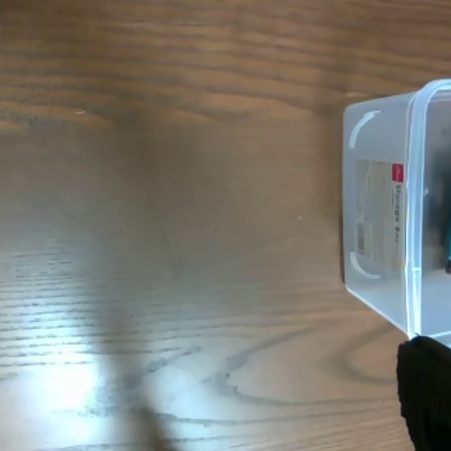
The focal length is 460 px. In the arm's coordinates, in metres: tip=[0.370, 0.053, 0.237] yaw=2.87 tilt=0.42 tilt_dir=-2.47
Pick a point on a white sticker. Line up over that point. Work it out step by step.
White sticker: at (374, 206)
Spot straight below the gripper: (90, 206)
Error right in the image: about 0.206 m
Error up in the image: about 0.001 m
Image right, in the arm's axes = (cos(yaw), sin(yaw)) = (cos(2.87), sin(2.87)) = (-0.963, 0.268)
Image up, in the arm's axes = (-sin(yaw), cos(yaw)) = (-0.268, -0.963)
Move = error right * image right + error up * image up = 0.206 * (-0.963, 0.268) + 0.001 * (-0.268, -0.963) = (-0.199, 0.054) m
Goal = tip + move = (0.370, 0.053) + (-0.199, 0.054) = (0.171, 0.107) m
Length of the move = sqrt((-0.199)^2 + 0.054^2) = 0.206 m
Lined up before the move (within 0.02 m)? 0.206 >= 0.02, so no
